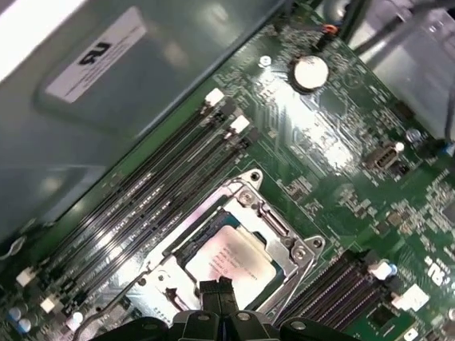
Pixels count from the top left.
> Pulling a string tight with the round coin battery at (311, 71) as the anchor and the cpu at (236, 262) as the far end, which way does it stretch in the image, right or left?
left
> Treating the picture as a map oriented with north at the top, which is further south: the round coin battery at (311, 71) or the cpu at (236, 262)?
the cpu
> Once the picture is rotated 180 degrees, which would have the larger top-origin y pixel value, the round coin battery at (311, 71) or the cpu at (236, 262)?
the round coin battery
> Which way should the wrist shift in the image, right or left, to go from hovering above the cpu at (236, 262) to hovering above the round coin battery at (311, 71)?
right
